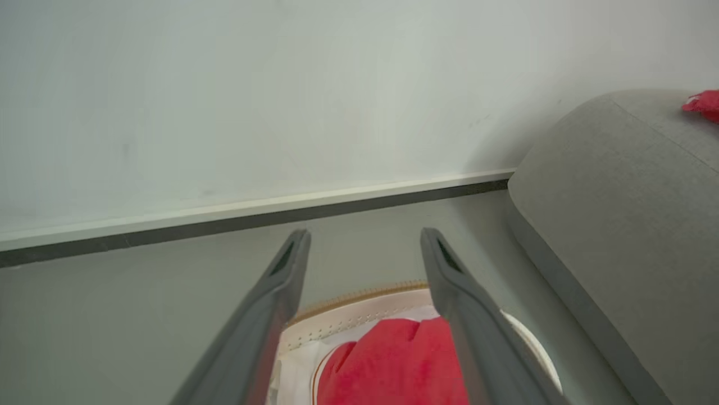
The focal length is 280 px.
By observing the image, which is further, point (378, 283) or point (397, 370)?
point (378, 283)

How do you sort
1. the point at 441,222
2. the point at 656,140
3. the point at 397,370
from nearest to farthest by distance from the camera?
the point at 397,370 → the point at 656,140 → the point at 441,222

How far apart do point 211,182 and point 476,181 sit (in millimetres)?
555

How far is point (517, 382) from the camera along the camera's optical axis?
0.052 meters

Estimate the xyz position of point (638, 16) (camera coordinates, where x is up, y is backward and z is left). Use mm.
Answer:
(347, -440, -486)

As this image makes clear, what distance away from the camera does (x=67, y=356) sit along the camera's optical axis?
0.341 m

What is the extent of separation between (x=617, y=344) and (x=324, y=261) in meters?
0.474

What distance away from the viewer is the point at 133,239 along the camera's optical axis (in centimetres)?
45.2

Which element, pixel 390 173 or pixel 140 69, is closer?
pixel 140 69

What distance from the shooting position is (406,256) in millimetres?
540

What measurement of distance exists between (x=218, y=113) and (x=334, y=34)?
7.07 inches

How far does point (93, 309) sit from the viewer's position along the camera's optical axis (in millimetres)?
385

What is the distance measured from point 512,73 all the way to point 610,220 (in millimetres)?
277

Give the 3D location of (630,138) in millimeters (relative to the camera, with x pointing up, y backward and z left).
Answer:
(103, -352, -363)

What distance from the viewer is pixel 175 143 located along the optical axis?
1.190 feet

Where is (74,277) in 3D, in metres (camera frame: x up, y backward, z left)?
(-0.098, -0.409, 0.452)

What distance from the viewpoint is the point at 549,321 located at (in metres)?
0.488

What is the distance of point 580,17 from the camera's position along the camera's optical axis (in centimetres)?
41.1

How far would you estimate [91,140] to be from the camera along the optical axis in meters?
0.323

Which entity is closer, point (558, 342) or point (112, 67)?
point (112, 67)

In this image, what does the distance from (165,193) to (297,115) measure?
0.238 m

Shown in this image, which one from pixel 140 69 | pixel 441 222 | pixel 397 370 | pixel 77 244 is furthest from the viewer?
pixel 441 222

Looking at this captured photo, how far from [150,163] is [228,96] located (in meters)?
0.152
